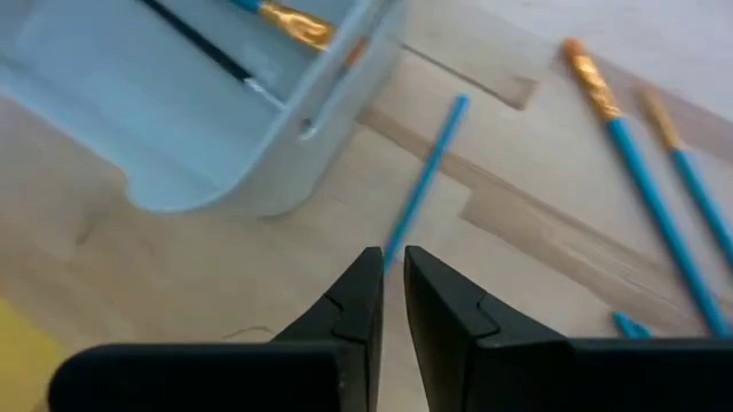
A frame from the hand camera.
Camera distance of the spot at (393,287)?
About 0.166 m.
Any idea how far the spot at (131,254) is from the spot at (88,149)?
Roughly 0.060 m.
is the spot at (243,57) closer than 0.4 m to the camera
yes
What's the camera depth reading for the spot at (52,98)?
Depth: 0.189 m.
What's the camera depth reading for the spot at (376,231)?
Close to 0.171 m.
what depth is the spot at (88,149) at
0.185 m.
